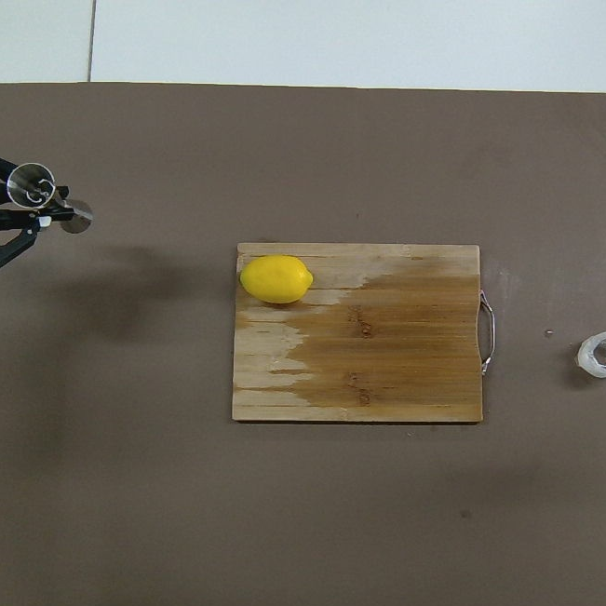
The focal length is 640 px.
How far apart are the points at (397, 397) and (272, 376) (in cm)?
16.9
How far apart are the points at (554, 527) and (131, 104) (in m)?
0.837
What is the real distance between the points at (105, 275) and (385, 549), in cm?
53.7
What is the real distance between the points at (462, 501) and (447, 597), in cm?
12.5
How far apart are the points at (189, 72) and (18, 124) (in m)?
0.260
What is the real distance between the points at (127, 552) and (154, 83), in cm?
65.8
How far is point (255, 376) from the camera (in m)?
0.853
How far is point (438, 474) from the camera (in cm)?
85.7
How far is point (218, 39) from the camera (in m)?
0.939
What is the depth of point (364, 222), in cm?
90.1
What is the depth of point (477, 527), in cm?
85.0
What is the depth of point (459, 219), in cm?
90.1
